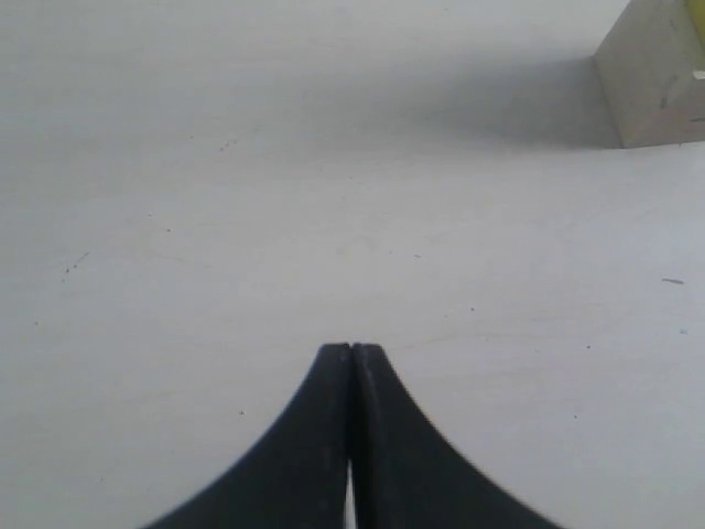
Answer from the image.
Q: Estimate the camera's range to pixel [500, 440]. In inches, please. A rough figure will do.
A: Its depth is about 12 inches.
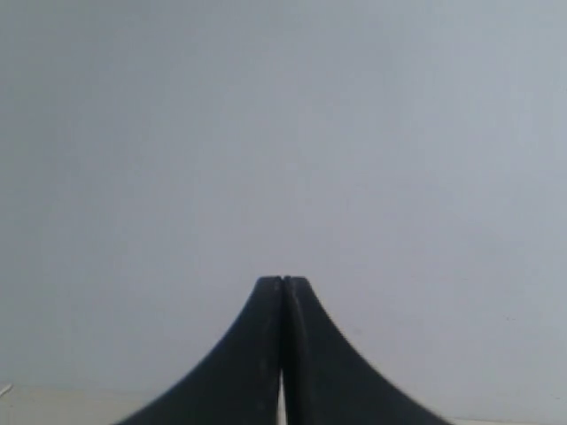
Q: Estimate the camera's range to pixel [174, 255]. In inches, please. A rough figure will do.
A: Its depth is about 25 inches.
